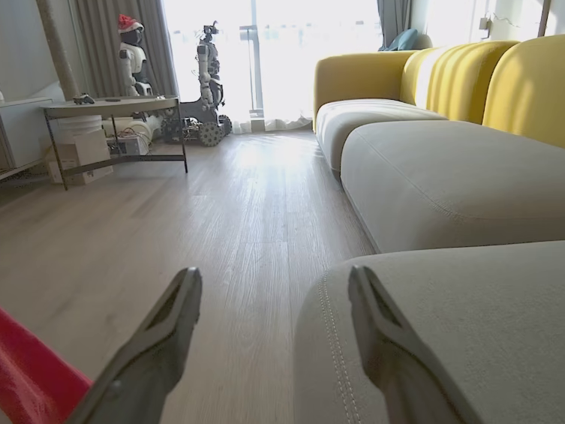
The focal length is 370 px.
Question: Is the surface at (490, 82) located more distant from the camera compared to the surface at (286, 277)? Return a boolean.
Answer: true

Question: Of the surface at (163, 221) and the surface at (197, 251), which has the smaller depth?
Answer: the surface at (197, 251)

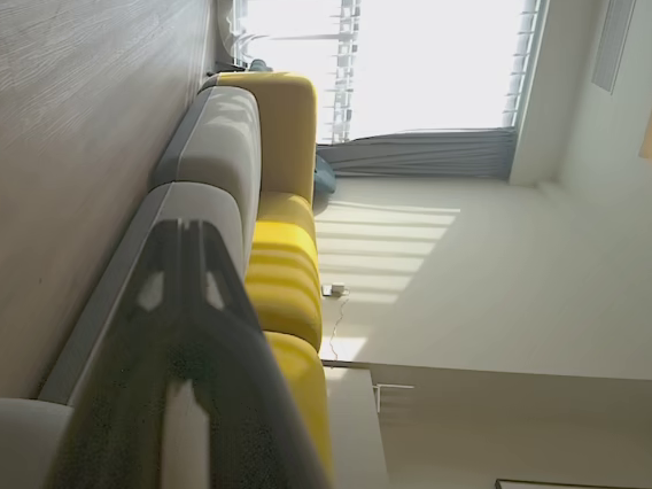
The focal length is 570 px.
Question: Is the surface at (563, 38) located more distant from the camera compared to the surface at (243, 111)? Return a boolean.
Answer: true

Question: Of the surface at (325, 296) and the surface at (639, 145), which has the smaller depth?
Answer: the surface at (325, 296)

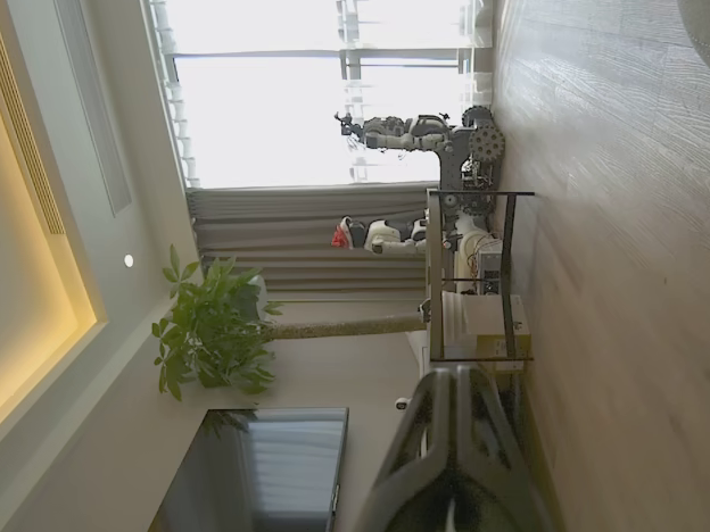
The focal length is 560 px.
Question: Is the surface at (87, 134) located more distant from the camera compared to the surface at (412, 321)? Return a boolean.
Answer: true

Question: Of the surface at (71, 382) and the surface at (587, 517), which has the smaller depth?
Answer: the surface at (587, 517)

